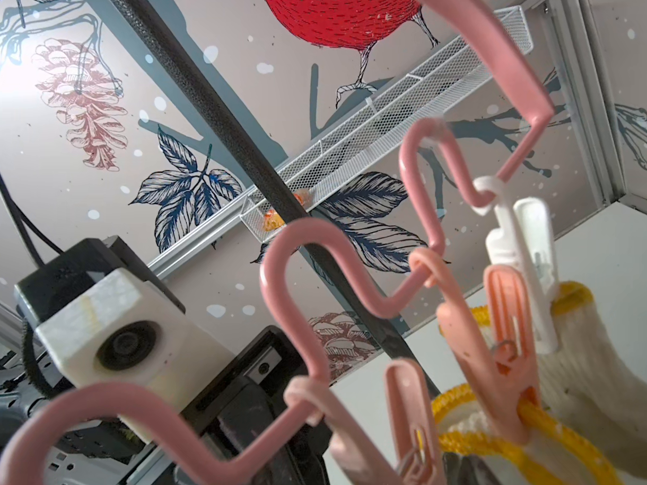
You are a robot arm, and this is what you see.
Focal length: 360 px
The camera's distance to the spot at column 149, row 41 comes out to 0.214 m.
Of the pair the spot at column 521, row 0 and the spot at column 26, row 205, the one farther out is the spot at column 26, row 205.
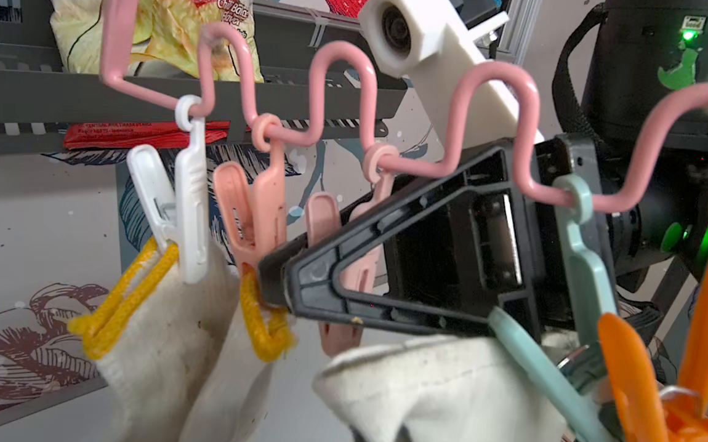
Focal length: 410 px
The camera's distance to the spot at column 550, row 251 comes out to 0.125 m.
Of the pair the spot at column 441, row 208 and the spot at column 420, row 411, the one farther out is the spot at column 441, row 208.
